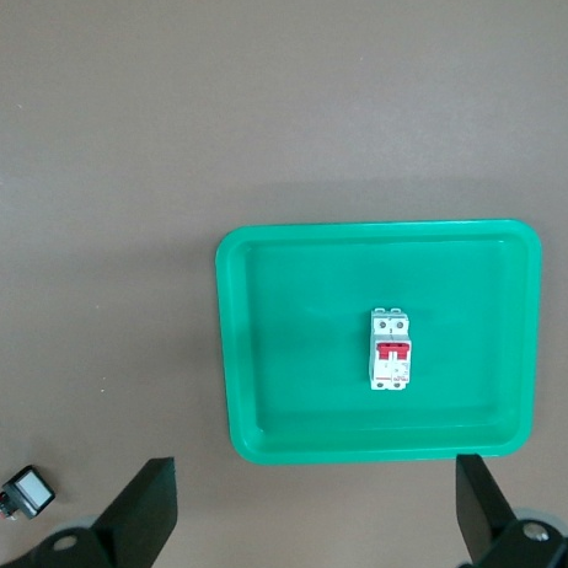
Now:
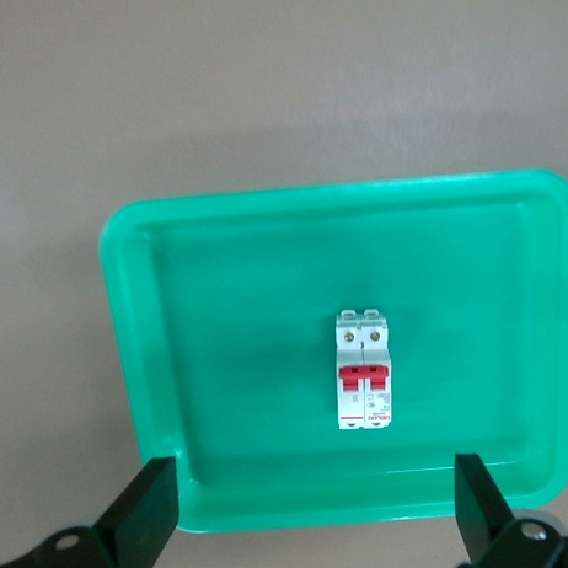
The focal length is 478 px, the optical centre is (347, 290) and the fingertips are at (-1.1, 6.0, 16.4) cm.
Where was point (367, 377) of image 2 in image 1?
[395, 351]
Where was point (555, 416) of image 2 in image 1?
[519, 389]
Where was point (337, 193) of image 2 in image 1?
[378, 228]
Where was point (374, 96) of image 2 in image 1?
[405, 164]
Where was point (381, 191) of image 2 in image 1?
[408, 227]
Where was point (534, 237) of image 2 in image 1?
[509, 264]
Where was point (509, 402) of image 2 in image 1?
[488, 380]
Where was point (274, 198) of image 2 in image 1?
[338, 229]
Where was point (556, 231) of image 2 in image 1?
[523, 261]
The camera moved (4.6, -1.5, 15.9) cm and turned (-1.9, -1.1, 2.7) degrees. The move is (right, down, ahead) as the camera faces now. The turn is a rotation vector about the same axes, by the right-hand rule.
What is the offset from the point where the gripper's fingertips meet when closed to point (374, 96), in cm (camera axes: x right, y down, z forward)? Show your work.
In image 1: (405, 164)
Lens distortion: small
Corrected for the turn = (405, 164) rotated by (1.9, 1.1, -2.7) degrees = (408, 144)
Parallax in y = 144 − 96 = 48 px
Pixels from centre = 144 − 290 = -146 px
Depth = (focal length × move down − pixels from centre × move ahead) ÷ parallax = (478 × (-1.5) − (-146) × 15.9) ÷ 48 = (-717 − (-2321.4)) ÷ 48 = 1604.4 ÷ 48 = 33.4 cm
Right of the camera = (x − centre x) × depth ÷ focal length = (374 − 347) × 33.4 ÷ 478 = 1.9 cm
Down from the camera = (y − centre y) × depth ÷ focal length = (96 − 290) × 33.4 ÷ 478 = -13.6 cm
Offset = (right, down, depth) − fingertips = (1.9, -13.6, 33.4) − (-1.1, 6.0, 16.4) = (3.0, -19.6, 17.0) cm
Is that point where the fingertips would close? no
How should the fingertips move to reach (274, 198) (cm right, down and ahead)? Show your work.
In image 1: (338, 229)
Lens distortion: small
Corrected for the turn = (338, 229) rotated by (1.9, 1.1, -2.7) degrees = (344, 213)
Parallax in x = 344 − 274 = 70 px
Pixels from centre = 344 − 347 = -3 px
Depth = (focal length × move right − pixels from centre × move ahead) ÷ parallax = (478 × 4.6 − (-3) × 15.9) ÷ 70 = (2198.8 − (-47.7)) ÷ 70 = 2246.5 ÷ 70 = 32.1 cm
Right of the camera = (x − centre x) × depth ÷ focal length = (274 − 347) × 32.1 ÷ 478 = -4.9 cm
Down from the camera = (y − centre y) × depth ÷ focal length = (198 − 290) × 32.1 ÷ 478 = -6.2 cm
Offset = (right, down, depth) − fingertips = (-4.9, -6.2, 32.1) − (-1.1, 6.0, 16.4) = (-3.8, -12.2, 15.7) cm
Is that point where the fingertips would close? no
